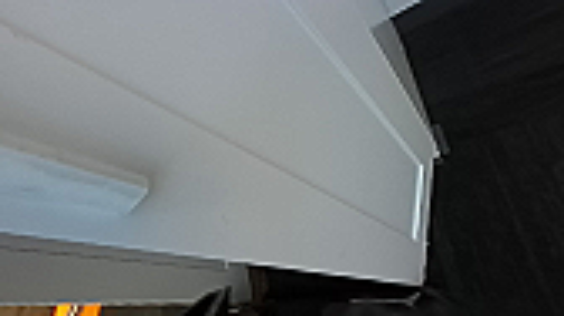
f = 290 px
which of the point at <542, 240> and the point at <532, 58> does the camera see from farther away
Answer:
the point at <532, 58>
Under 40 centimetres from the camera, the point at <508, 270>?
Answer:
no
For this image, determine the depth of the point at <525, 31>.
Answer:
approx. 86.4 centimetres
Could you work out the distance between the point at <508, 270> and the point at <532, 58>?
Answer:
approx. 59.7 centimetres
Estimate, in the real 3D scene, the distance from the point at <525, 31> to the point at <475, 112>.
Answer:
approx. 27.8 centimetres
